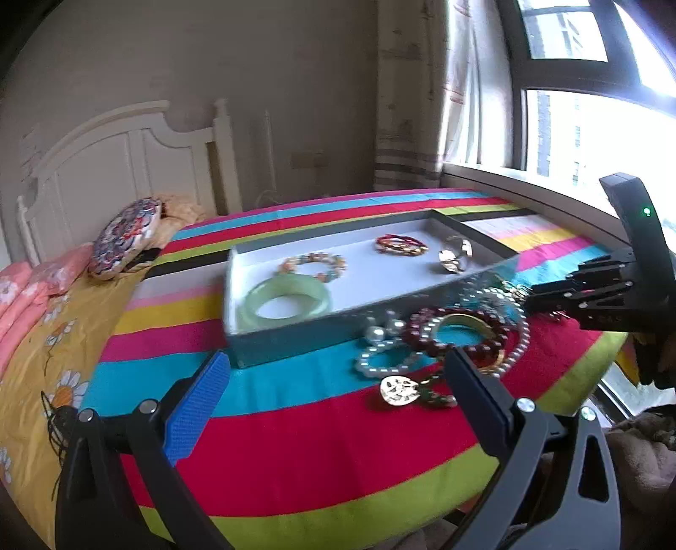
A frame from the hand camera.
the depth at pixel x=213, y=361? Estimated at 0.097 meters.
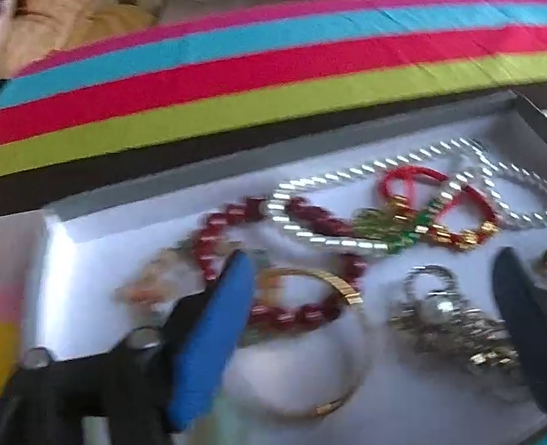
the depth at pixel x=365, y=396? Estimated at 0.151 meters.
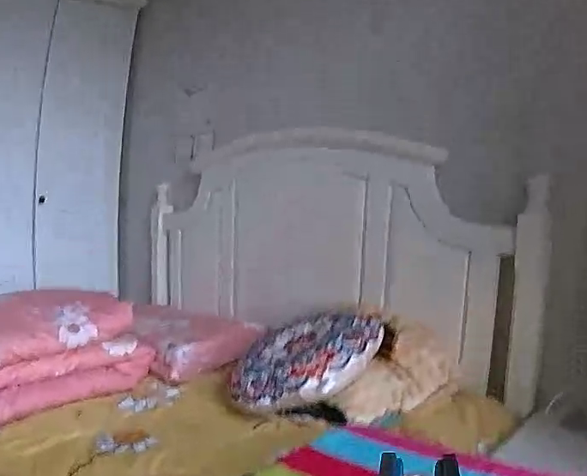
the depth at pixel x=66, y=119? Estimated at 2.236 meters.
